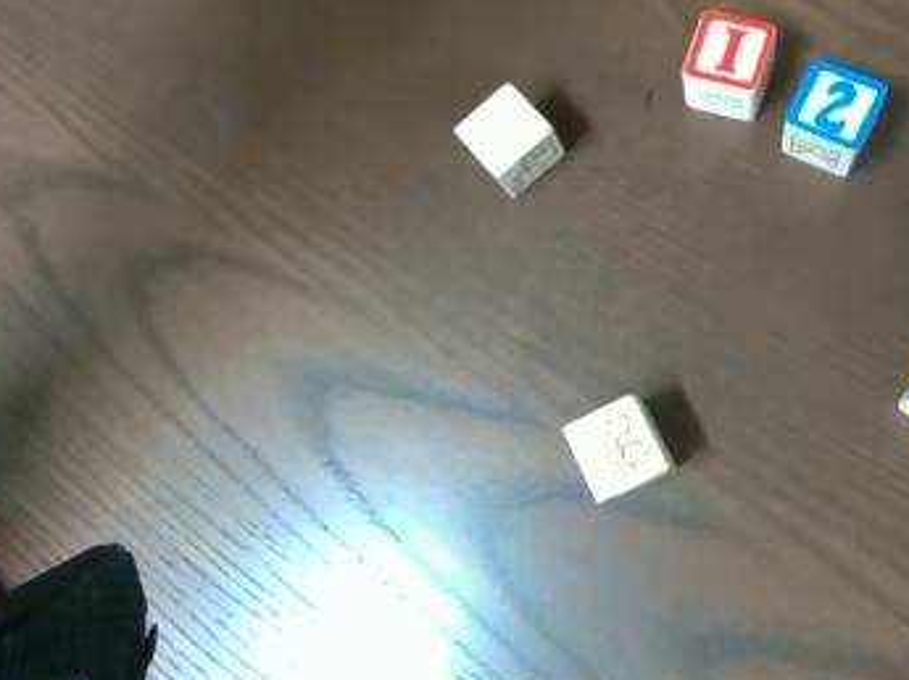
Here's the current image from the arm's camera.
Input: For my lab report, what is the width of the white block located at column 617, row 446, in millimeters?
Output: roughly 31 millimeters
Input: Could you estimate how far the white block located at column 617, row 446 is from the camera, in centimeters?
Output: Roughly 31 centimeters from the viewpoint.
